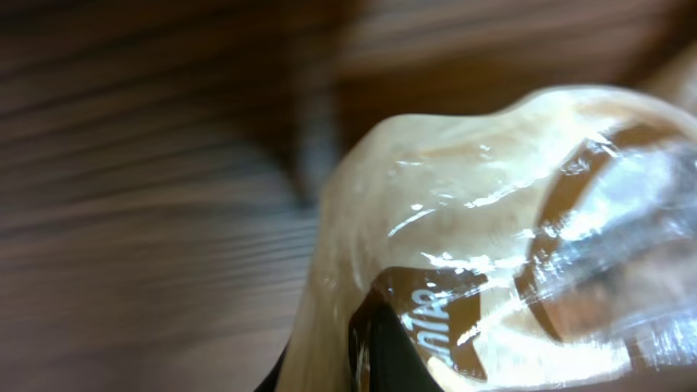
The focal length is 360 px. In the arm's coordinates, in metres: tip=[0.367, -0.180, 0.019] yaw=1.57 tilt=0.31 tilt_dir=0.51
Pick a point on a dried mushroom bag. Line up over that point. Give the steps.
Dried mushroom bag: at (504, 270)
Where the gripper would land: (337, 264)
Error right in the picture ≈ 0.060 m
Error up in the picture ≈ -0.015 m
Picture right, in the arm's axes = (cos(yaw), sin(yaw)) = (cos(1.57), sin(1.57)) = (0.001, 1.000)
Picture up, in the arm's axes = (-sin(yaw), cos(yaw)) = (-1.000, 0.001)
Move = error right × picture right + error up × picture up = 0.060 × (0.001, 1.000) + (-0.015) × (-1.000, 0.001) = (0.015, 0.060) m
New position = tip + move = (0.367, -0.180) + (0.015, 0.060) = (0.382, -0.120) m
Distance to move = √(0.015² + 0.060²) = 0.062 m
Lined up to begin with (within 0.02 m)? 0.062 ≥ 0.02, so no
